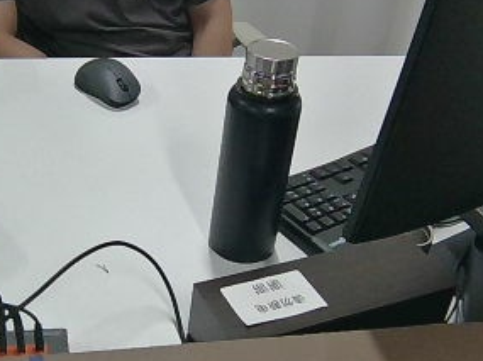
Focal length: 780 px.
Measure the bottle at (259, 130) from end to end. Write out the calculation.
Real size ≈ 22.8 cm
Edge pixels: (238, 259), (275, 39)
Apparent size = √((275 - 238)² + (259 - 39)²) = 223 px
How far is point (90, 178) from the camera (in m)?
0.916
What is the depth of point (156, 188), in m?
0.907
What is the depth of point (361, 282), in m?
0.696
